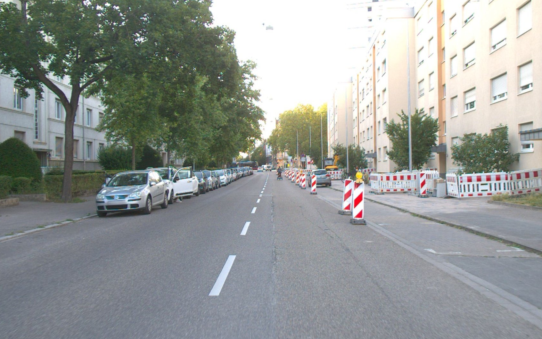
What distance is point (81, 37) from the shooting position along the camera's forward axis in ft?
59.0

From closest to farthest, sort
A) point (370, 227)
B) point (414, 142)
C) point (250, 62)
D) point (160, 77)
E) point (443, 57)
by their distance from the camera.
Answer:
point (370, 227) → point (160, 77) → point (414, 142) → point (443, 57) → point (250, 62)

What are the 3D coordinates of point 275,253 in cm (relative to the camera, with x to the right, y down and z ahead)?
(7, 149, 960)

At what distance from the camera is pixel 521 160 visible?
82.8 ft

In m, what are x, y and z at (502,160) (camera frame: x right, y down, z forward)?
(11.52, -0.43, 25.32)

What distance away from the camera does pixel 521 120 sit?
2515cm

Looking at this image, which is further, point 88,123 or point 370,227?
point 88,123

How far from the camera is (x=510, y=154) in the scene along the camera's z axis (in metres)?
25.4

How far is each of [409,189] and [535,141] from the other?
7516 mm

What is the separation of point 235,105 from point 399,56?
32232 mm

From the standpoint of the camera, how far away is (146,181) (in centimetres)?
1846

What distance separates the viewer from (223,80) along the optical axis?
23.9 m

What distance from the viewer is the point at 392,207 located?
20493 mm

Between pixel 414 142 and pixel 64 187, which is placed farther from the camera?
pixel 414 142

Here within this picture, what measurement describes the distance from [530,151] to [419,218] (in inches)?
454

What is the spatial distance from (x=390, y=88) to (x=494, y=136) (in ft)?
78.3

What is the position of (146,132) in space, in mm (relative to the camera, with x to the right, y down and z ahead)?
(-9138, -2621, 38454)

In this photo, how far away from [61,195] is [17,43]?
7857mm

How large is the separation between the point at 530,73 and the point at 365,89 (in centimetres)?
4409

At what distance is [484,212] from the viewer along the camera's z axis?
16.4 m

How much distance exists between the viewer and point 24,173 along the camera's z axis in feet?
84.7

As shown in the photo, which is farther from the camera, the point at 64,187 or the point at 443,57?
the point at 443,57

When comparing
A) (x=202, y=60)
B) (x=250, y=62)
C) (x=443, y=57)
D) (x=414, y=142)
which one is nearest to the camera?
(x=202, y=60)
